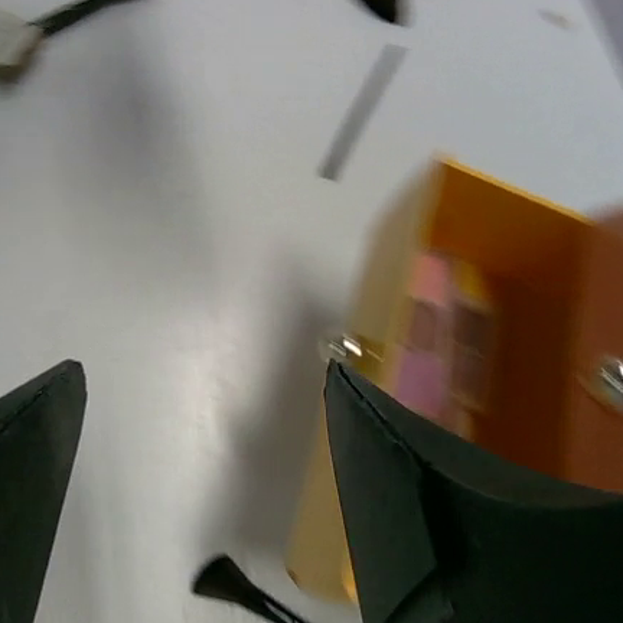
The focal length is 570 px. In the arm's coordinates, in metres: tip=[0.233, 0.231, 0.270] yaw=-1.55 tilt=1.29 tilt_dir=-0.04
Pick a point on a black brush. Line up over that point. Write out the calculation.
Black brush: pixel (219, 581)
Spot straight below the gripper: (138, 478)
Offset right in the image ≈ 0.056 m
Offset up in the image ≈ -0.064 m
Image right, in the arm's axes = (cos(yaw), sin(yaw)) = (cos(-1.55), sin(-1.55)) = (0.021, -1.000)
Image up, in the arm's axes = (-sin(yaw), cos(yaw)) = (1.000, 0.021)
Move = offset right × image right + offset up × image up = 0.056 × (0.021, -1.000) + (-0.064) × (1.000, 0.021) = (-0.063, -0.057) m
Target = tip + move = (0.233, 0.231) + (-0.063, -0.057) = (0.170, 0.174) m
Length of the move = √((-0.063)² + (-0.057)²) = 0.085 m
Lined up to begin with (within 0.02 m)? 0.085 ≥ 0.02, so no
